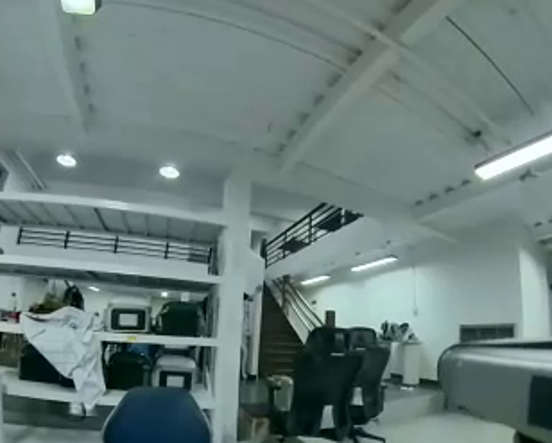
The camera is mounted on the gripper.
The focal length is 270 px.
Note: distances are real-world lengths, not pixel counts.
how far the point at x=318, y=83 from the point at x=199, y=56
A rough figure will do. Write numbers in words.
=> Eighty-five centimetres
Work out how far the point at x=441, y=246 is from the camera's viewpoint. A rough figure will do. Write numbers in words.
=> Four hundred twenty-two centimetres
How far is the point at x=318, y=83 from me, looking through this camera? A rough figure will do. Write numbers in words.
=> Two hundred four centimetres
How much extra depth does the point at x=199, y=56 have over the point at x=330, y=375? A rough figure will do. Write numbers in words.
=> Forty-one centimetres
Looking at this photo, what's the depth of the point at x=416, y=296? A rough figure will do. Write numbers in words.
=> Four hundred thirty-six centimetres
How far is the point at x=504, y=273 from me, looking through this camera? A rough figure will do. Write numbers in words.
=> Three hundred sixteen centimetres
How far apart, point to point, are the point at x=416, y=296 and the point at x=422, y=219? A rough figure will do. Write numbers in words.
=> One hundred seventy-two centimetres
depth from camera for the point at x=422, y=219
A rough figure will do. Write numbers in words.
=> Three hundred forty-two centimetres
